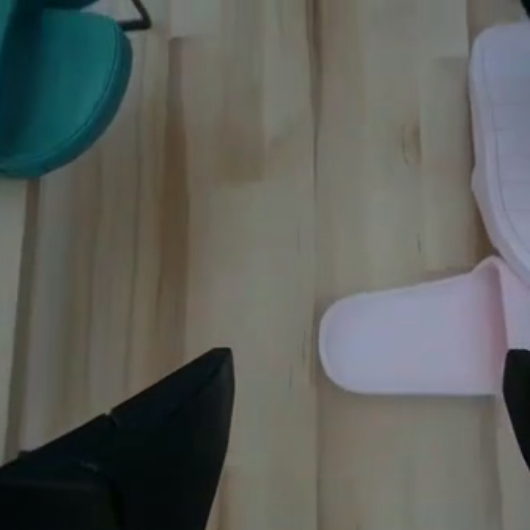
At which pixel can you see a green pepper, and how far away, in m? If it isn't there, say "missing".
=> missing
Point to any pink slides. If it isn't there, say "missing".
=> [447, 340]
